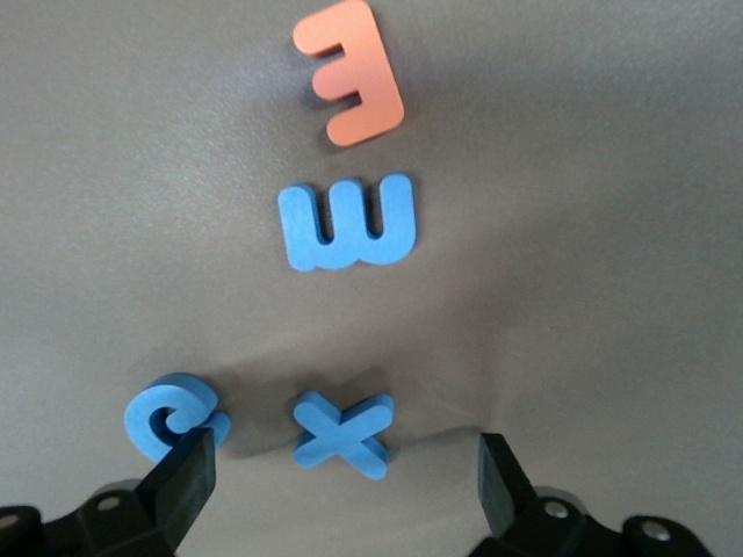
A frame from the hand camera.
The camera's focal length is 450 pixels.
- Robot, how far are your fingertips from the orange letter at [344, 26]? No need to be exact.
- 5 in.
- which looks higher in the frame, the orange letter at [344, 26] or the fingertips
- The orange letter at [344, 26].
